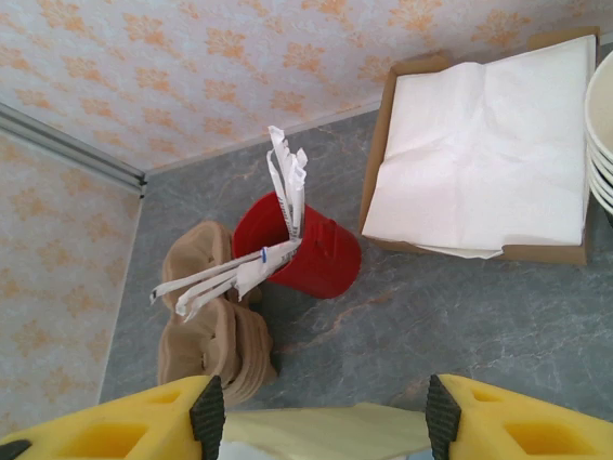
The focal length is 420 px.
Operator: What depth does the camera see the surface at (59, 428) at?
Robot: Maybe 69 millimeters.
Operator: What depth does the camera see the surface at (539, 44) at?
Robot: Maybe 402 millimeters.
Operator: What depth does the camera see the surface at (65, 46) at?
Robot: Maybe 549 millimeters.
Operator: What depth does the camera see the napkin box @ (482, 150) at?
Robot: Maybe 405 millimeters.
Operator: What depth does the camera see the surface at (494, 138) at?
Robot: Maybe 402 millimeters.
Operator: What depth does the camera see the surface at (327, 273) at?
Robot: Maybe 452 millimeters.
